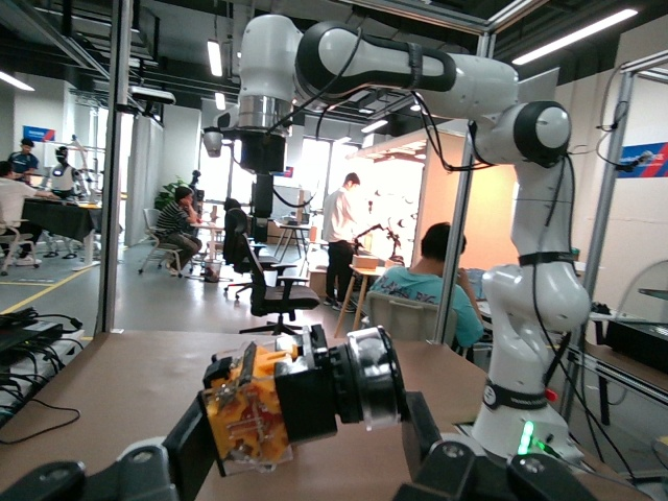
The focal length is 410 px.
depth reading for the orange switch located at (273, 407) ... 0.137 m
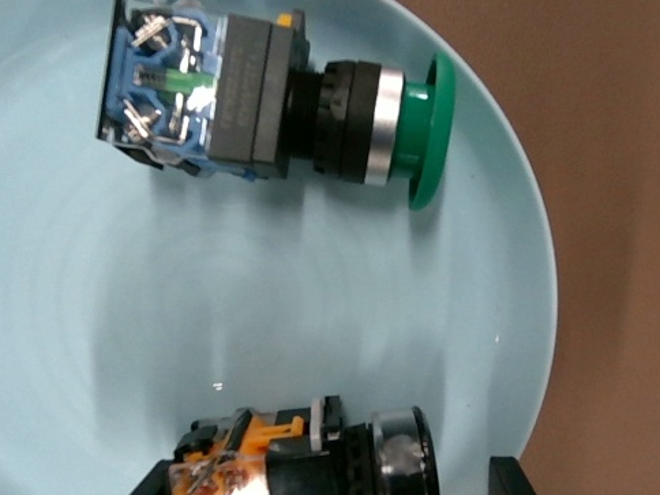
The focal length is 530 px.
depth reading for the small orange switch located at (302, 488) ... 0.128 m
